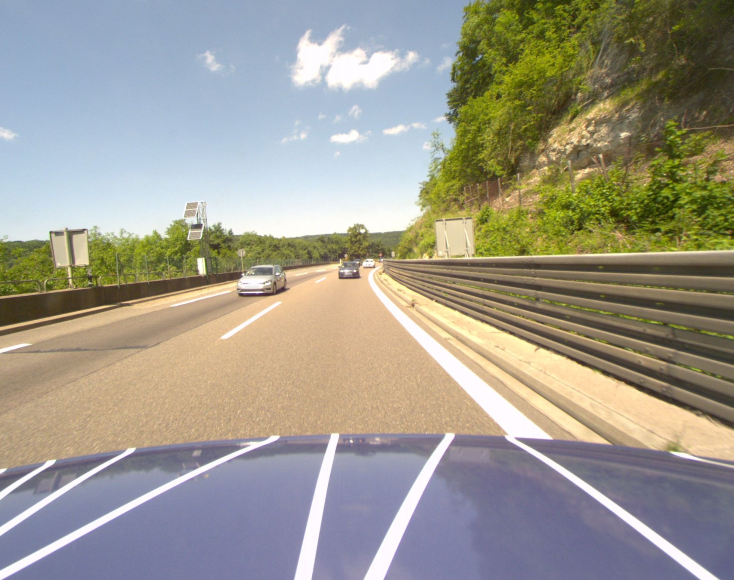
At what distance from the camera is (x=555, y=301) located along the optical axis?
4.83 m

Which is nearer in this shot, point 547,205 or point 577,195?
point 577,195

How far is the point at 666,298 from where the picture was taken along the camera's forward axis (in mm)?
3173

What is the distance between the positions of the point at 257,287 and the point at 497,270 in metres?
11.6

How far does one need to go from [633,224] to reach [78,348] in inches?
499

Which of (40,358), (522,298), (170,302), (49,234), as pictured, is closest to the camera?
(522,298)

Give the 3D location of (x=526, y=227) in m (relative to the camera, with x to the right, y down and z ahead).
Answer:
(6.25, -2.54, 14.14)

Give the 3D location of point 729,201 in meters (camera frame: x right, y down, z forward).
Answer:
(5.84, -1.46, 6.04)

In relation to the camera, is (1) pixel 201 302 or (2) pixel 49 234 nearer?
(2) pixel 49 234

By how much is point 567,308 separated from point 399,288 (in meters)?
12.9

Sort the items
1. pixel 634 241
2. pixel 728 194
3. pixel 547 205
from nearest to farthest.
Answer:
pixel 728 194, pixel 634 241, pixel 547 205

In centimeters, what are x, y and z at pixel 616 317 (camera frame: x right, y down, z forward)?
(251, 27, 377)

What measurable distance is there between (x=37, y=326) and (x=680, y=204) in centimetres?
1542

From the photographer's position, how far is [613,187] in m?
10.1

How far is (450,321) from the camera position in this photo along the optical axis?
8396mm

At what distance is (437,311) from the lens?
10.0m

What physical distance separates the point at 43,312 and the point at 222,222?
169ft

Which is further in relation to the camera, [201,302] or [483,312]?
[201,302]

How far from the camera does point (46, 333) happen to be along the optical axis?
8136 millimetres

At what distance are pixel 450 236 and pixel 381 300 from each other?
144 inches

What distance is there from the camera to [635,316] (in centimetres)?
361

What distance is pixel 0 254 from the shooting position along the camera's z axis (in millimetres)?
13133

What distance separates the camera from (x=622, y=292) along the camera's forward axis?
11.8ft
